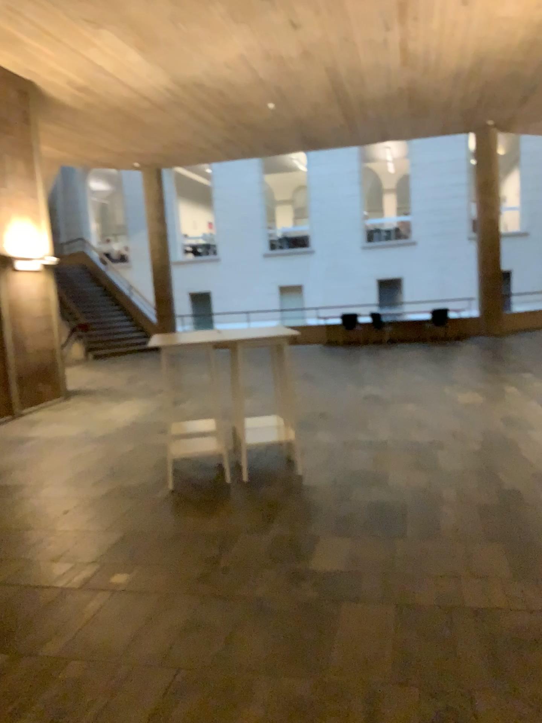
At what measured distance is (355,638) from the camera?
2.66m

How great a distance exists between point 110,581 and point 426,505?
6.85 ft

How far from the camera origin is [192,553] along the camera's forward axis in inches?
142

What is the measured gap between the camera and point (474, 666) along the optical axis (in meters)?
2.43

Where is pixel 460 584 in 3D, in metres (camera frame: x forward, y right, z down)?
(3.05, 0.94, 1.13)

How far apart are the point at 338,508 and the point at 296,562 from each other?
0.82 m

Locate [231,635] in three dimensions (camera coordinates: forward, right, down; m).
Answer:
(2.74, -0.18, 1.24)

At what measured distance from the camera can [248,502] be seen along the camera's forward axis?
437cm

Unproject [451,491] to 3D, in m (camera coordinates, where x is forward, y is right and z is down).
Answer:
(4.32, 1.27, 0.94)

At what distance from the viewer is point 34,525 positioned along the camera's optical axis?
167 inches

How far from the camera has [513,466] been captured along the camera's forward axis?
15.5 feet

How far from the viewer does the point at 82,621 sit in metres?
2.97

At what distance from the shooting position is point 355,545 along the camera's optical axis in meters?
3.57

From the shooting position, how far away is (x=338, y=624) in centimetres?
277

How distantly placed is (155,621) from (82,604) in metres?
0.47
